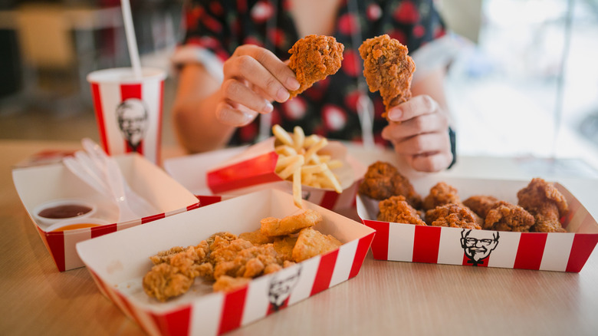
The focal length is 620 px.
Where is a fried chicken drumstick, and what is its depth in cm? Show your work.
Position in the image: (388, 69)
Endpoints: (376, 37), (400, 103)
Apparent span = sqrt((400 - 376)^2 + (103 - 37)^2) = 70 px
Actual span ≈ 6.2 cm
Distance from the camera = focal length * actual span / apparent span = 620 * 6.2 / 70 = 54.9 cm
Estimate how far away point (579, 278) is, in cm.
51.6
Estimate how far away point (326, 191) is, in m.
0.588
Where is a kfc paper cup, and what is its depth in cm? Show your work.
Position in the image: (129, 110)
Endpoints: (118, 67), (150, 161)
Apparent span = sqrt((150 - 118)^2 + (161 - 67)^2) = 99 px
Actual span ≈ 11.0 cm
Distance from the camera = focal length * actual span / apparent span = 620 * 11.0 / 99 = 68.9 cm
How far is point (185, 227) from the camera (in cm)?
51.5
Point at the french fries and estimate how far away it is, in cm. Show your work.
Position in the image: (304, 162)
Endpoints: (274, 125), (339, 192)
Apparent span = sqrt((339 - 274)^2 + (192 - 125)^2) = 93 px
Actual span ≈ 8.9 cm
Distance from the camera = focal length * actual span / apparent span = 620 * 8.9 / 93 = 59.3 cm
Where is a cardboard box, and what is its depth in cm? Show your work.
Position in the image: (500, 245)
Endpoints: (359, 217), (596, 238)
Apparent span = sqrt((596 - 359)^2 + (238 - 217)^2) = 238 px
Actual span ≈ 19.9 cm
Distance from the camera = focal length * actual span / apparent span = 620 * 19.9 / 238 = 51.8 cm
